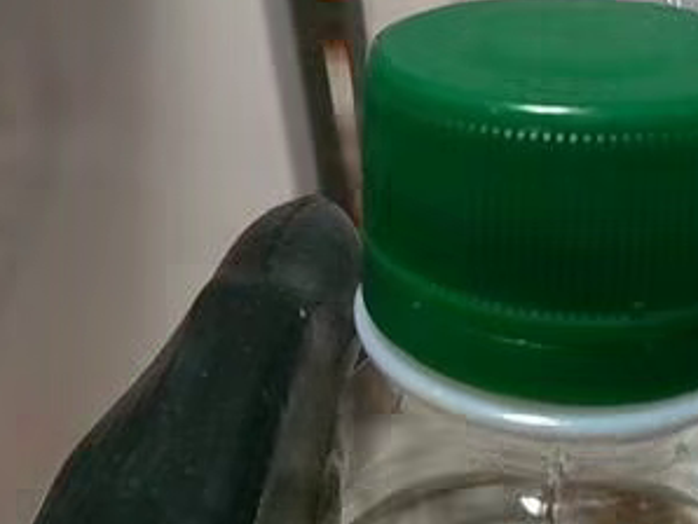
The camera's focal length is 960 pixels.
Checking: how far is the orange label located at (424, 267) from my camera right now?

I don't see any orange label in this image.

